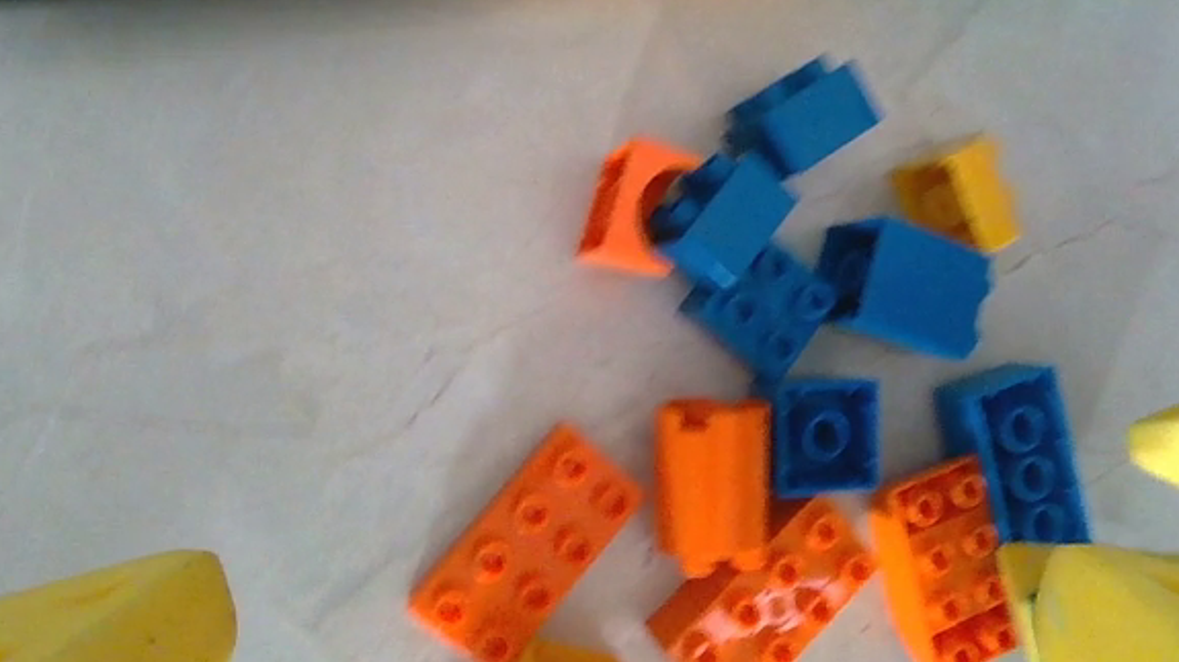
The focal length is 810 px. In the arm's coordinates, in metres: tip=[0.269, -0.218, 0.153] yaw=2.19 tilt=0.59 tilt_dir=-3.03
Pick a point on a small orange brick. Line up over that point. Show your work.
Small orange brick: pixel (936, 535)
Going straight down, the gripper lands at: (474, 440)
Error right in the image ≈ 0.136 m
Error up in the image ≈ -0.032 m
Image right, in the arm's axes = (cos(yaw), sin(yaw)) = (cos(2.19), sin(2.19)) = (-0.580, 0.814)
Image up, in the arm's axes = (-sin(yaw), cos(yaw)) = (-0.814, -0.580)
Move = error right · image right + error up · image up = 0.136 · (-0.580, 0.814) + (-0.032) · (-0.814, -0.580) = (-0.053, 0.129) m
Goal = tip + move = (0.269, -0.218) + (-0.053, 0.129) = (0.216, -0.089) m
Distance to move = √((-0.053)² + 0.129²) = 0.139 m
Lined up before moving (within 0.02 m)? 0.139 ≥ 0.02, so no
